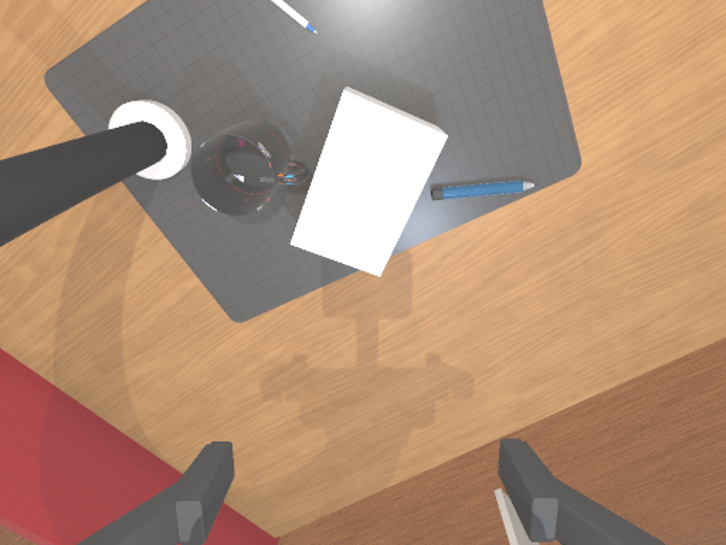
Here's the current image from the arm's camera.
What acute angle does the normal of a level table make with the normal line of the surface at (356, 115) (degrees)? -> 0
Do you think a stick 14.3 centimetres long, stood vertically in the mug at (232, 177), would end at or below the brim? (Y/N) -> N.
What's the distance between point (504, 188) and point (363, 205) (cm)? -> 18.3
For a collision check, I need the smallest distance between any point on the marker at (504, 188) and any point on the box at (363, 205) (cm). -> 2.6
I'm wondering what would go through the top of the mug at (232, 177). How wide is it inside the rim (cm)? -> 8.1
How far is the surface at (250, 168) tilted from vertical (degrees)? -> 90
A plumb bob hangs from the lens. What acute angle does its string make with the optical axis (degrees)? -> 28
